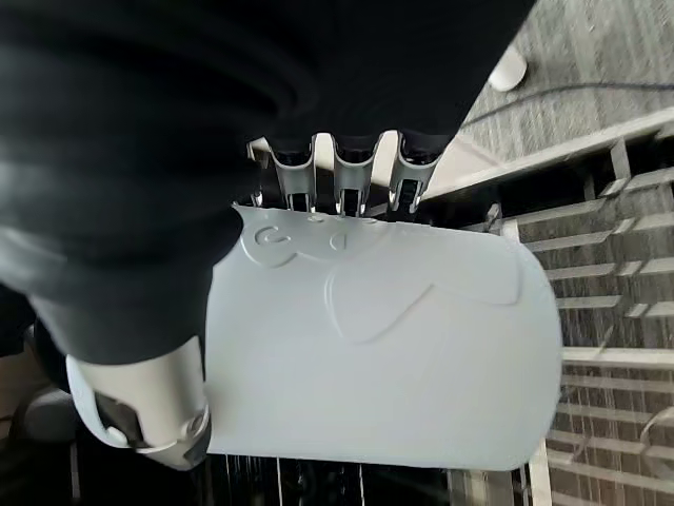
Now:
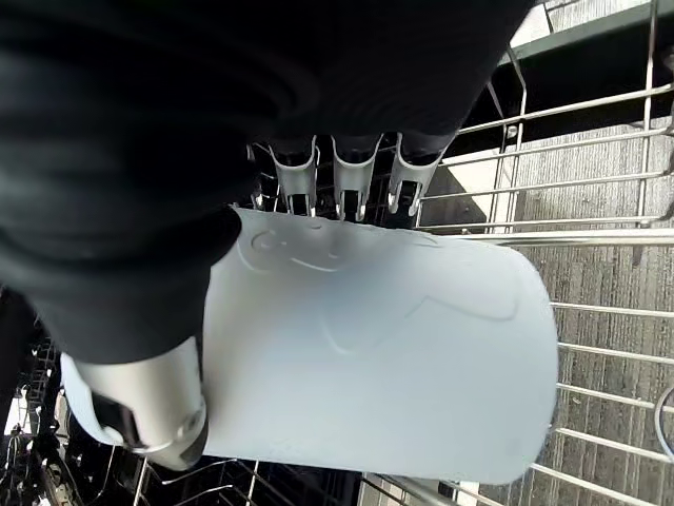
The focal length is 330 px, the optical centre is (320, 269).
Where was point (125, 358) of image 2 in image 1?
on the gripper
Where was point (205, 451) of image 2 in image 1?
on the gripper
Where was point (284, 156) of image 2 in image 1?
on the gripper
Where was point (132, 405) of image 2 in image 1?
on the gripper
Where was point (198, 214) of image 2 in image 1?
on the gripper
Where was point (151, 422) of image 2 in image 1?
on the gripper
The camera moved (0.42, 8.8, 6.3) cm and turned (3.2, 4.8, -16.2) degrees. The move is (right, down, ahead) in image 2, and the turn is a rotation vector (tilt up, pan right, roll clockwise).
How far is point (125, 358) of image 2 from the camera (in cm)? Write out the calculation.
Match in image 1: it moves with the camera, so can't triangulate
Depth by eye ≈ 6.9 cm
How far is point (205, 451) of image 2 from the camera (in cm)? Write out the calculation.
Match in image 1: it moves with the camera, so can't triangulate
Depth by eye ≈ 11.0 cm
